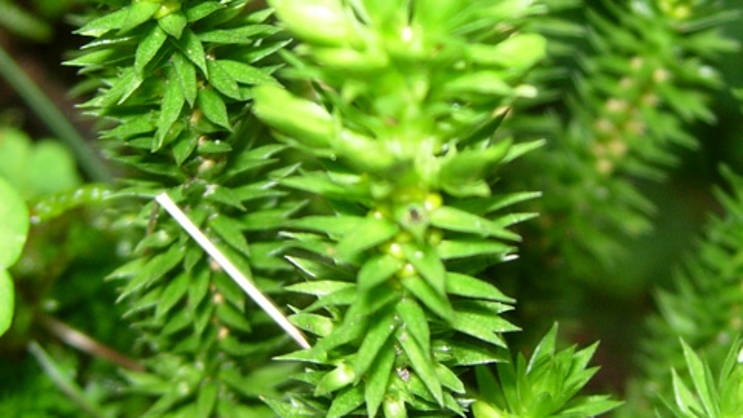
**From this vantage point, how far off is the dead twig at pixel x=85, y=343? Tell me briefly.**
About 14 centimetres from the camera.

